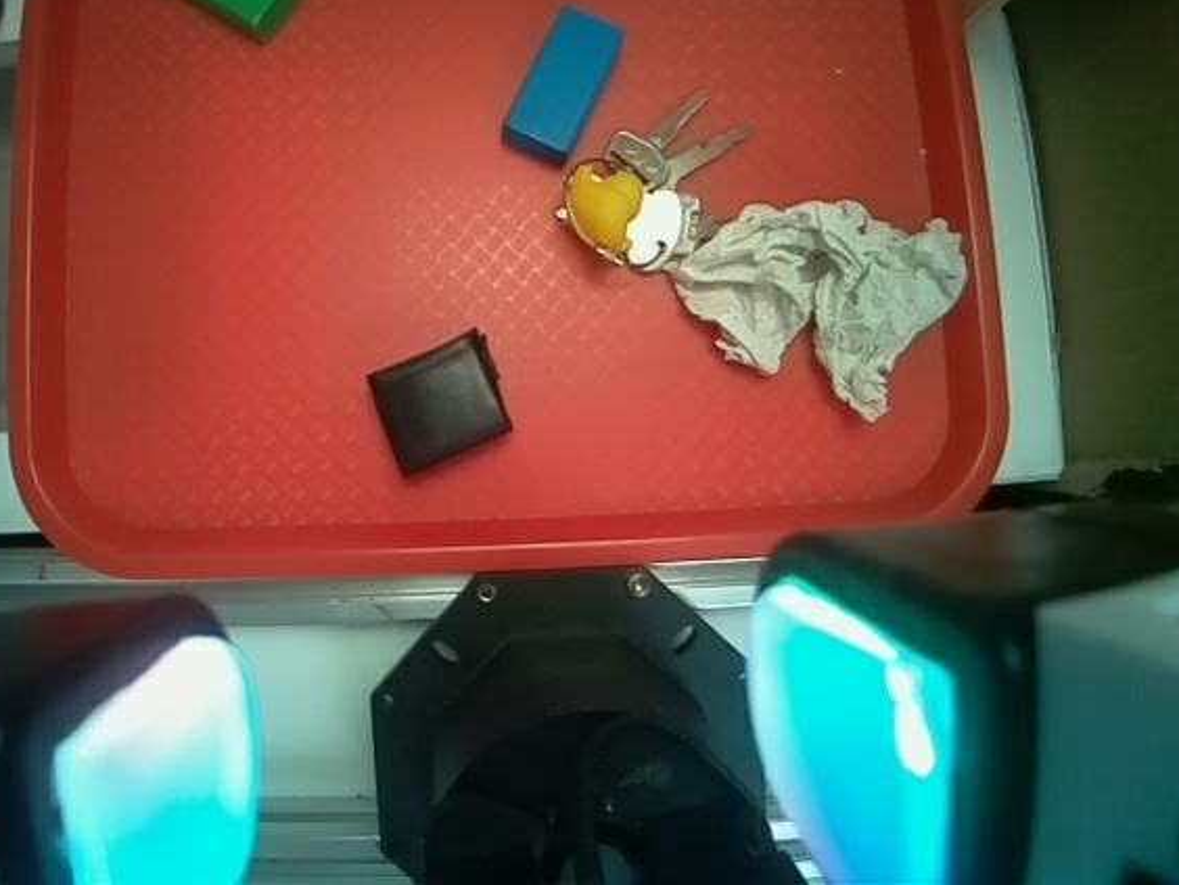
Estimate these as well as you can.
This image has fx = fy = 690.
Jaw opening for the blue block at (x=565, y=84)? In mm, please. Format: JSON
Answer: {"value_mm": 30}
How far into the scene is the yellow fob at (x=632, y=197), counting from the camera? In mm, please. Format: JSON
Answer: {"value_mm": 269}
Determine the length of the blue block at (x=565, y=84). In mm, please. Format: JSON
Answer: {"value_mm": 65}
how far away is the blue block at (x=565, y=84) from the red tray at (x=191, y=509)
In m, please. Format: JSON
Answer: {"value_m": 0.234}
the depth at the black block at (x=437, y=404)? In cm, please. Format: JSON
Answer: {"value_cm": 26.6}
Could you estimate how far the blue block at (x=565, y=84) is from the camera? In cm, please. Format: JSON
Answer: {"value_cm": 28.2}
